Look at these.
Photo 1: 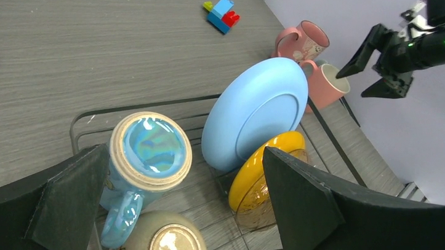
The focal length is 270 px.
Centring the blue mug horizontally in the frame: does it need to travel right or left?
Right

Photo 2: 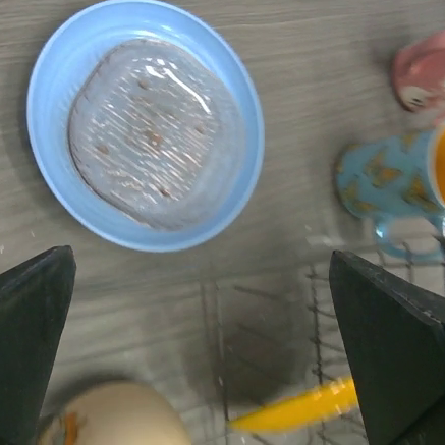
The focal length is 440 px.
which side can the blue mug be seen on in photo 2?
Right

